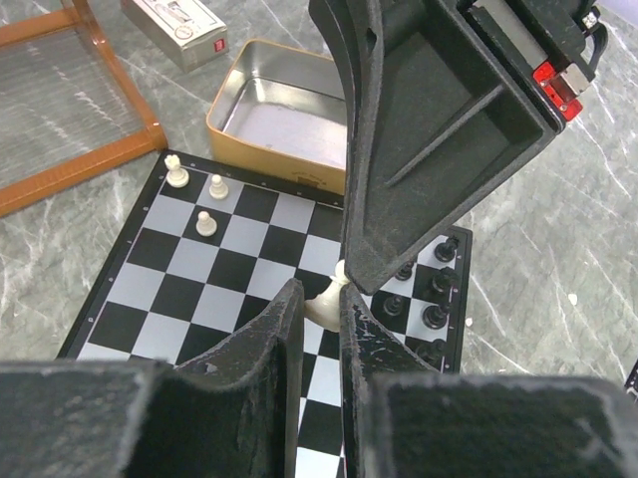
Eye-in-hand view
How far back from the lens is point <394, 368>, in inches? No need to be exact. Somewhere near 3 inches.
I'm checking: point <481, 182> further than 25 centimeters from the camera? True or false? false
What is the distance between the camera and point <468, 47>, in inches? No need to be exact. 5 inches from the camera.
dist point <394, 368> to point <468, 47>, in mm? Roughly 107 millimeters.
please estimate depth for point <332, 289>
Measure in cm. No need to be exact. Roughly 14 centimeters.
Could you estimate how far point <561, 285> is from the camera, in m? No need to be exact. I'd estimate 0.38 meters.
